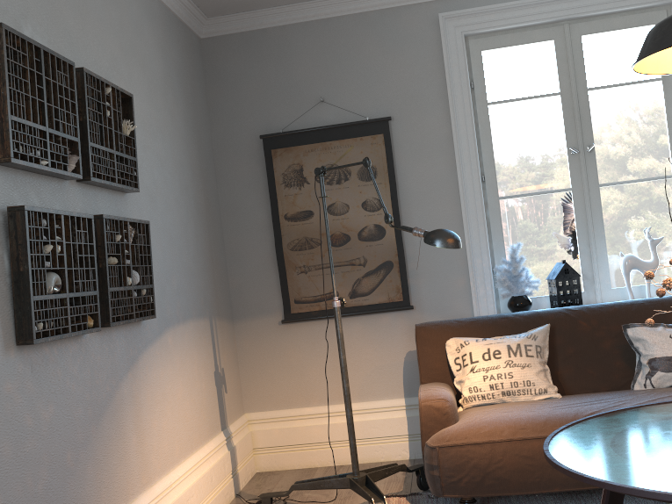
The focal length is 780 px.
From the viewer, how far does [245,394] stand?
15.5ft

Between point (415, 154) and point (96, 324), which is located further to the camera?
point (415, 154)

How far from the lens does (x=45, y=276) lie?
2390mm

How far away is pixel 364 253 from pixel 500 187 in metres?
0.88

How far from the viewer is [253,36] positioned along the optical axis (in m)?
4.73

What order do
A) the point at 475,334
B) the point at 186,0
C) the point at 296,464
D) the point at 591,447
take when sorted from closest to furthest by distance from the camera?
the point at 591,447 < the point at 475,334 < the point at 186,0 < the point at 296,464

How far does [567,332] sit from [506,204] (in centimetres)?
99

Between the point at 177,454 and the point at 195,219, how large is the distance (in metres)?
1.30

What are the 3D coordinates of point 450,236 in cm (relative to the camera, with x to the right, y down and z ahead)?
(45, -6, 307)

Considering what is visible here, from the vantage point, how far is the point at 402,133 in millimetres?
4607

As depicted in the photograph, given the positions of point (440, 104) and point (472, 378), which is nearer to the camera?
point (472, 378)

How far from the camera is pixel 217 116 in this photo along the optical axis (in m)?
4.75

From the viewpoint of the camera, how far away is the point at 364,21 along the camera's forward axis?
4.65 m

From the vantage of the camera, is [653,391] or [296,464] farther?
[296,464]

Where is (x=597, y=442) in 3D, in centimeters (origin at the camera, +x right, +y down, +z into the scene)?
(85, 62, 252)

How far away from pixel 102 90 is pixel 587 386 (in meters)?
2.61

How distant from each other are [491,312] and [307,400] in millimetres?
1215

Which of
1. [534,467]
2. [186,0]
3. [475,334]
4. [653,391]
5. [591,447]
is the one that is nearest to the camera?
[591,447]

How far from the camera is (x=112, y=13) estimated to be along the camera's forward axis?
339 centimetres

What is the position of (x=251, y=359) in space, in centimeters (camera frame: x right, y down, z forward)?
(-51, 65, 470)

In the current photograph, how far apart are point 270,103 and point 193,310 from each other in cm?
144

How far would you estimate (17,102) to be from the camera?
2.36m

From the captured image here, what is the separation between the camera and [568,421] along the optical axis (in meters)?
3.22
